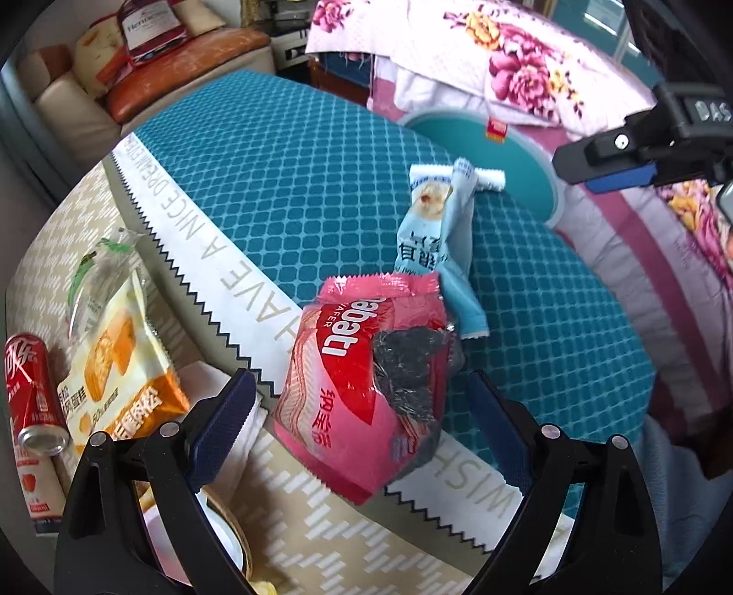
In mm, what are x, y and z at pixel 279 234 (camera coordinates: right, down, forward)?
(-51, -41, 174)

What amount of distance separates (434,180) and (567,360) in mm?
149

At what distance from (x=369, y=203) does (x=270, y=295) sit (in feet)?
0.29

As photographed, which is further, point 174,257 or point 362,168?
point 362,168

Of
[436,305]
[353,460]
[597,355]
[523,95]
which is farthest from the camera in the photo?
[523,95]

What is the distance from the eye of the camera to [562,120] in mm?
287

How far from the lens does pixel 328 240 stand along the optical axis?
0.17m

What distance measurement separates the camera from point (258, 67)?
0.74 metres

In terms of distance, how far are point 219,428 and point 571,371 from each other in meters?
0.20

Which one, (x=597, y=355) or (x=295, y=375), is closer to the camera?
(x=295, y=375)

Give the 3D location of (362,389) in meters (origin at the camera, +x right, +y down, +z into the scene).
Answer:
(0.001, 0.027, 0.079)

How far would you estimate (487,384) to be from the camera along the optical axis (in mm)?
94

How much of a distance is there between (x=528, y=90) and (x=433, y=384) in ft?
1.58

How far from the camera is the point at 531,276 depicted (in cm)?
16.5

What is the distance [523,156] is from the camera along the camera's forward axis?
323 mm

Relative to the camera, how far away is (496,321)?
0.15 meters

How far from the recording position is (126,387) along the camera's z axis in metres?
0.11
